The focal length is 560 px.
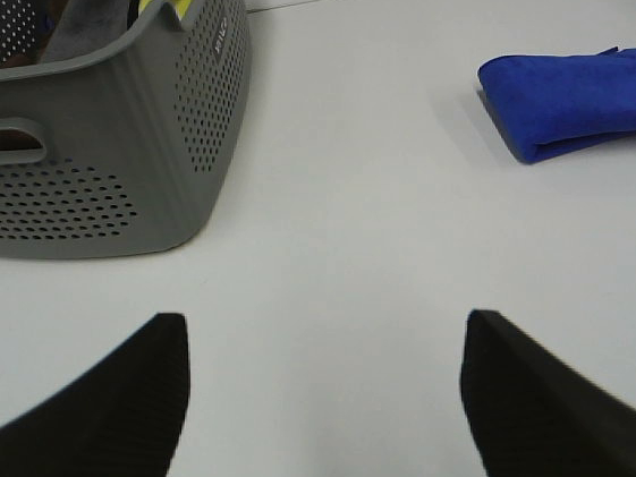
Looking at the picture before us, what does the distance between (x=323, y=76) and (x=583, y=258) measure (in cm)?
32.1

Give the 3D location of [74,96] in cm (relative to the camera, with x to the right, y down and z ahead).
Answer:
(-14.2, -8.3, 32.6)

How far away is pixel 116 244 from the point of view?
445 millimetres

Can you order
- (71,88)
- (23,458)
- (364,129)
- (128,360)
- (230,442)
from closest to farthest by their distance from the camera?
(23,458) → (128,360) → (71,88) → (230,442) → (364,129)

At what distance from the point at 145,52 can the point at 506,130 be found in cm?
33.1

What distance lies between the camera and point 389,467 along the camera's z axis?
0.35m

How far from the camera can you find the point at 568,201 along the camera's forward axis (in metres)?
0.46

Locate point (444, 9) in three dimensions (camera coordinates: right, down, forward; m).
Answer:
(0.150, -0.271, 0.649)

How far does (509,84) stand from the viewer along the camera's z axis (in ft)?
1.61

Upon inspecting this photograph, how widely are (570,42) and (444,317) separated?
0.37 m

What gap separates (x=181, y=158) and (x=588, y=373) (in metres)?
0.32

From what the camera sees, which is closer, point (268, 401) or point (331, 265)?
point (268, 401)

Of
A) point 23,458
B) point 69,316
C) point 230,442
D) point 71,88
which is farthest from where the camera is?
point 69,316

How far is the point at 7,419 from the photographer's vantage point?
1.288 feet

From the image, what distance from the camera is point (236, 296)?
1.424 ft

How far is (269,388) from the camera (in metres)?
0.39

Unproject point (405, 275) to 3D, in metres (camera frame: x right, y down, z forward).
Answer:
(0.067, 0.028, 0.430)

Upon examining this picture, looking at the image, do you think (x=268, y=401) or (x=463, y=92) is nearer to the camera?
(x=268, y=401)

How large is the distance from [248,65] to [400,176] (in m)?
0.22

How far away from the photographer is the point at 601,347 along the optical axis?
14.95 inches

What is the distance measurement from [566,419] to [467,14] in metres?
0.64

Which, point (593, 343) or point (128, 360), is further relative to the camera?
point (593, 343)

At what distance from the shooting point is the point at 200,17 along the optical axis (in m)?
0.42
